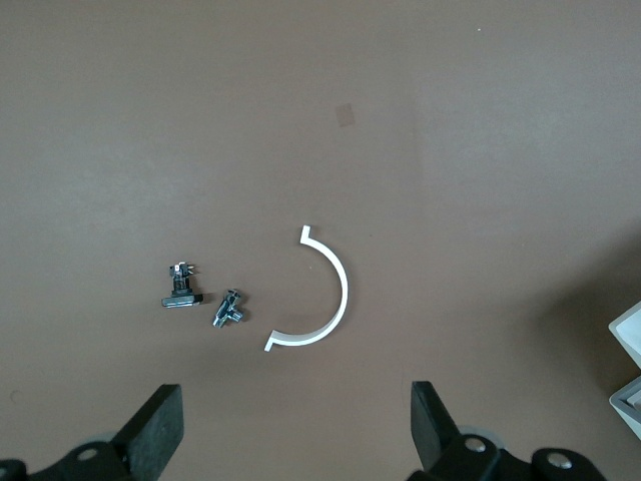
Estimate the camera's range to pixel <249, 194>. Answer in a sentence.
It's about 572 millimetres away.
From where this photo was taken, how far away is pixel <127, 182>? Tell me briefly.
Estimated at 583 millimetres.
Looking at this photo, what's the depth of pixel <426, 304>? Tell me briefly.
570 millimetres.
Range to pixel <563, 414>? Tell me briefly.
570 millimetres or so.
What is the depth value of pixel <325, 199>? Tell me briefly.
565 millimetres, roughly.
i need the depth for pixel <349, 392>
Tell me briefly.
About 590 millimetres from the camera.
